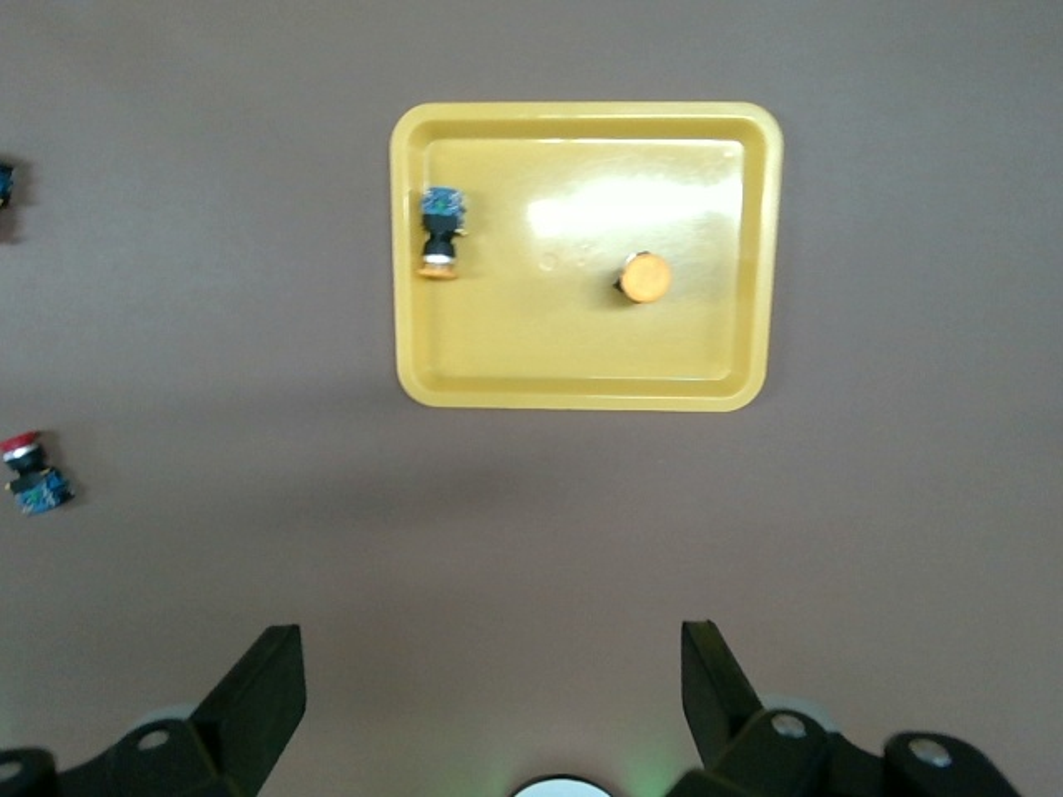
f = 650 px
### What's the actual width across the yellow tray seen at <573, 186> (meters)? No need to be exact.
0.33 m

